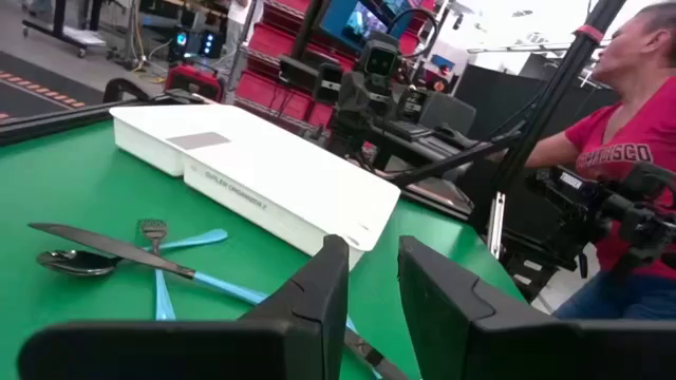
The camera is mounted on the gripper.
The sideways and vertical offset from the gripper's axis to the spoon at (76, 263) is 8.0 inches to the left and 3.0 inches down.
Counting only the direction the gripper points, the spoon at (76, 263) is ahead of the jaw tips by 4.6 inches.
